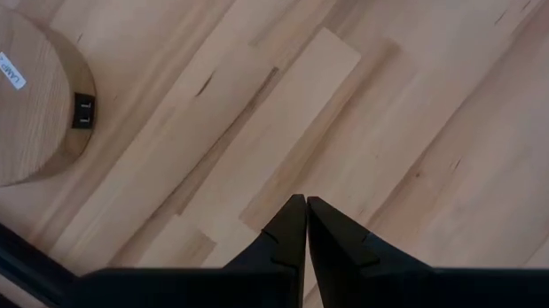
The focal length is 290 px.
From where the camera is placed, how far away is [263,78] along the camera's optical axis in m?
0.245

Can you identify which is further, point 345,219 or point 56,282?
point 56,282

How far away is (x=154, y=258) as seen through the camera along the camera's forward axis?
0.255 m

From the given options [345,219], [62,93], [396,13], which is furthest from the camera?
[396,13]

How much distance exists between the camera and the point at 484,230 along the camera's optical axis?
252mm

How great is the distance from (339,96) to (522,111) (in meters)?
0.161

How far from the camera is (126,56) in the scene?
0.799ft

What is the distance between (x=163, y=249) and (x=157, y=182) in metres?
0.060

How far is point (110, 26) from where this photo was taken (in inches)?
9.53

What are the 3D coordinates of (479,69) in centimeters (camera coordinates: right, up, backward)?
(17.6, 7.3, -24.3)

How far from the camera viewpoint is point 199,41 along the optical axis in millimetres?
243

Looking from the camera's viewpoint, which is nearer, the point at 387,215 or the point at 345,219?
the point at 345,219

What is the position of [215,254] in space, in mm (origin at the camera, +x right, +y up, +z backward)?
(-52, -90, -254)

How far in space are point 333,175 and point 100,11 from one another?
9.49 inches

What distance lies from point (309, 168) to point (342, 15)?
0.132 meters

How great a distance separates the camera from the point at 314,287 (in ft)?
0.835

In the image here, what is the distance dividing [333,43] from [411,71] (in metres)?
0.071

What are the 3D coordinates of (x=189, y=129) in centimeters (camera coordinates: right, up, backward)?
(-7.3, 2.1, -24.7)

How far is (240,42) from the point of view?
0.243 m

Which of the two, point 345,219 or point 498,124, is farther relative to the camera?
point 498,124

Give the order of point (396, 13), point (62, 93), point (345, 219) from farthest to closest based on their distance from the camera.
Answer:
point (396, 13)
point (62, 93)
point (345, 219)

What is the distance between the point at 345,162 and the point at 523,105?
0.534ft

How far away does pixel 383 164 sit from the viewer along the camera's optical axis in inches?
9.78
